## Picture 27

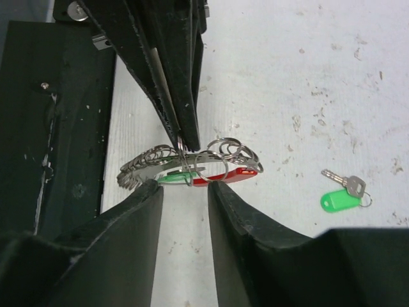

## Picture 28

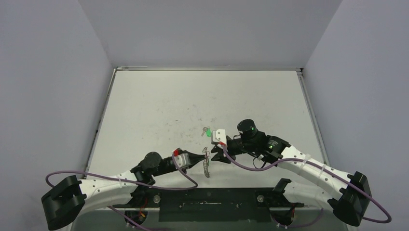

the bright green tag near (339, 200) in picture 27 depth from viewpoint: 329 mm
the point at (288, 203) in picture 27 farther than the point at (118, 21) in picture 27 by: 200 mm
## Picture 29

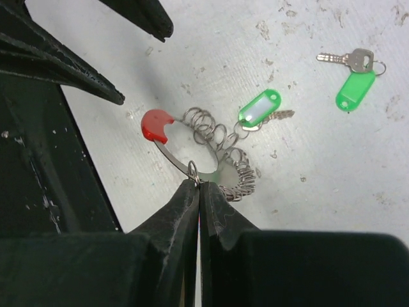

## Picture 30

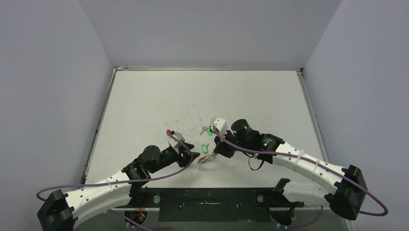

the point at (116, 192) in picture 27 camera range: 306 mm
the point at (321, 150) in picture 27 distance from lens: 343 mm
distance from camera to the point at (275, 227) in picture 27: 85 mm
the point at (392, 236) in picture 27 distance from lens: 35 mm
